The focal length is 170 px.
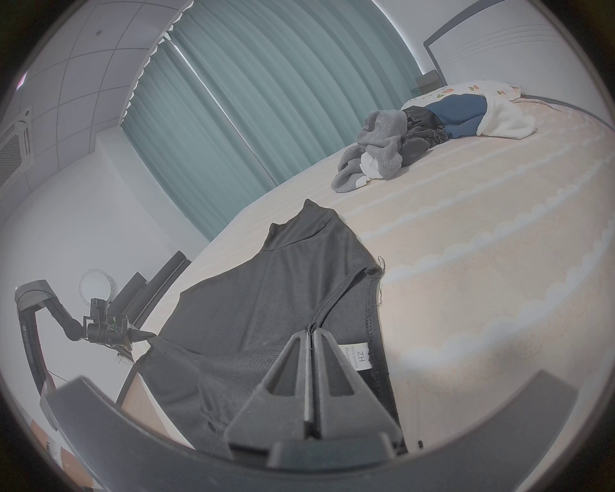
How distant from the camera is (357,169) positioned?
0.386 m

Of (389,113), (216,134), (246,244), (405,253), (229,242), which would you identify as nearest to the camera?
(405,253)

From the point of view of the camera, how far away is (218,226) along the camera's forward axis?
2227mm

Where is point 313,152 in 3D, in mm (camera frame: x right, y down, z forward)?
(53, -875, 1423)

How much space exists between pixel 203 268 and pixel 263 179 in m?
1.327

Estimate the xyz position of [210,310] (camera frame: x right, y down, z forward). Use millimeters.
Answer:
(-192, 128, 287)

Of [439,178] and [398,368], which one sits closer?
[398,368]

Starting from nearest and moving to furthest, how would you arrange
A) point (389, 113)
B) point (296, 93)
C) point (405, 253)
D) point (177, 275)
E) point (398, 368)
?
1. point (398, 368)
2. point (405, 253)
3. point (389, 113)
4. point (296, 93)
5. point (177, 275)

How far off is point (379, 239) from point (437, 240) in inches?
2.60

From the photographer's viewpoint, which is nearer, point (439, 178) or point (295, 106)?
point (439, 178)

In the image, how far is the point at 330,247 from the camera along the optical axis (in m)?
0.220

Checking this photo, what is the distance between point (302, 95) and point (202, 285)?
1.588 m

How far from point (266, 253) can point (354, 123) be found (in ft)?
4.821

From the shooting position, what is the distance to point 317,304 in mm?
164

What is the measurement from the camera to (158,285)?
1628 mm

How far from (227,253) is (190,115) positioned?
6.096ft

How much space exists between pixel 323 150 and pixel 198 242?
2.193 metres

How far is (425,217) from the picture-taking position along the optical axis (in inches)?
6.70

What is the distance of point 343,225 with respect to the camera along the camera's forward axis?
239 millimetres

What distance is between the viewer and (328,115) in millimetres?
1201

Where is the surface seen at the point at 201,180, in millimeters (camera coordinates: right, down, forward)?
(-1328, -821, 1787)

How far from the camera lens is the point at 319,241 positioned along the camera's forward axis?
0.823 feet

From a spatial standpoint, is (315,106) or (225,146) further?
(225,146)
